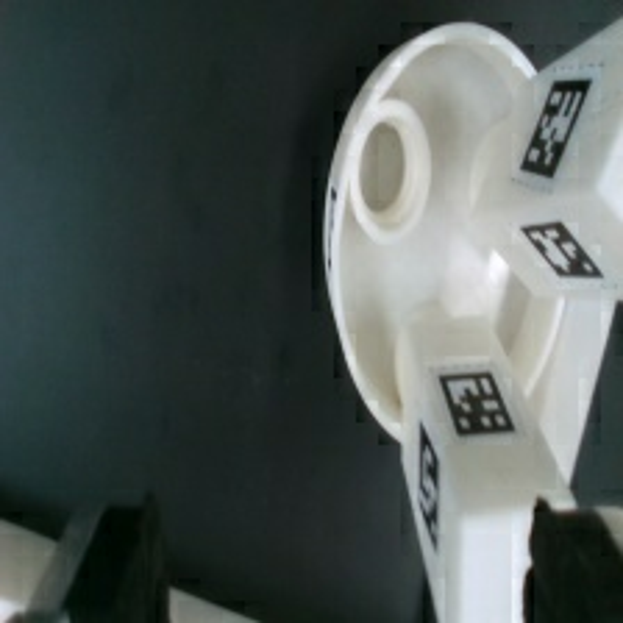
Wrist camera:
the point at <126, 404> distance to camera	21.5 centimeters
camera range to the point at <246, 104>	19.9 centimeters
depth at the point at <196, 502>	22.4 centimeters
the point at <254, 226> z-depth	20.7 centimeters
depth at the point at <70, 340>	20.9 centimeters
